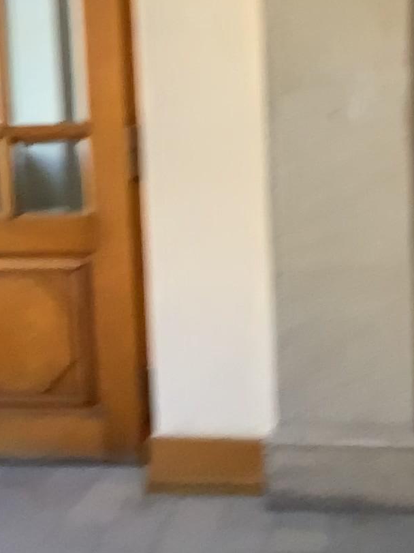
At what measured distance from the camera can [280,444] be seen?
4.12 metres

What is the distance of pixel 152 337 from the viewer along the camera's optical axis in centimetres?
428

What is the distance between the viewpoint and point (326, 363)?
4038 mm

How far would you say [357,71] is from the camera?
12.6 feet

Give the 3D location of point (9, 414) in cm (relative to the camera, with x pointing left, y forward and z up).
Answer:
(83, 473, -58)

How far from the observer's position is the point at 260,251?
13.4 ft

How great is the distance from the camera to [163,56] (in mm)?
4067

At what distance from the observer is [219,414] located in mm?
4279

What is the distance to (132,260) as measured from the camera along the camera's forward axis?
14.7 feet

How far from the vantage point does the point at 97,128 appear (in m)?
4.41
